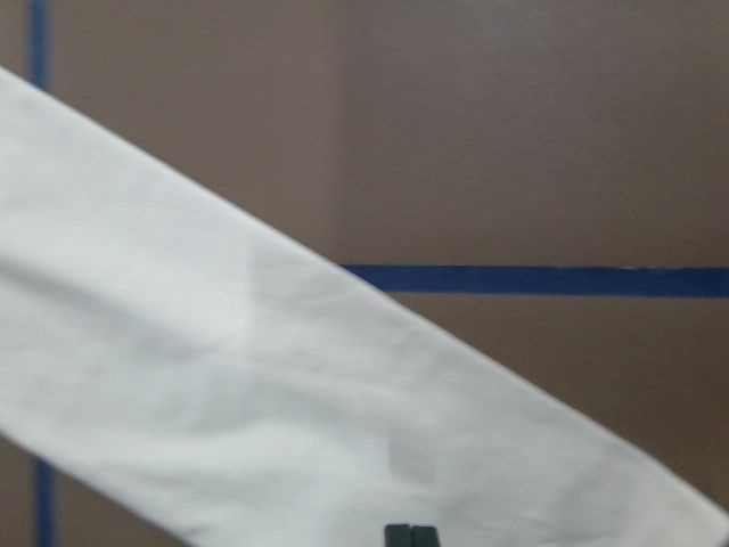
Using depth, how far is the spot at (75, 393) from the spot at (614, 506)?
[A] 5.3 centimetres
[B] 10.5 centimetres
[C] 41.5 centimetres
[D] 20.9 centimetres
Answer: [D]
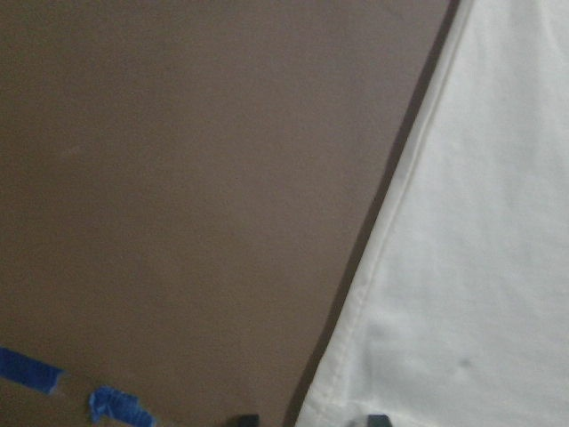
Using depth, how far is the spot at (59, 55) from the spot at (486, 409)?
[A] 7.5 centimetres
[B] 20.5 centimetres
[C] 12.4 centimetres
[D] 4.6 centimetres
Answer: [B]
